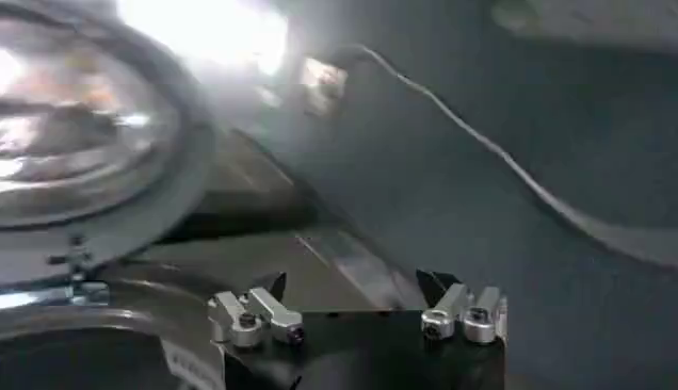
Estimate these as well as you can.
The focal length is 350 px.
**From this vantage point, how far off is the spot at pixel (x=223, y=223)? Use inches.**
22.3 inches

**Checking: how far is the spot at pixel (x=209, y=240) from my camera right now? Use inches.**
20.8 inches

**Find the distance between the spot at pixel (x=230, y=207) and the camera. Use inches.**
23.6 inches

**Can you tell how far the spot at pixel (x=205, y=256) is from the camera? Use inches.**
19.7 inches

**What is the distance between the camera and the spot at pixel (x=229, y=226)? Use inches.**
22.2 inches

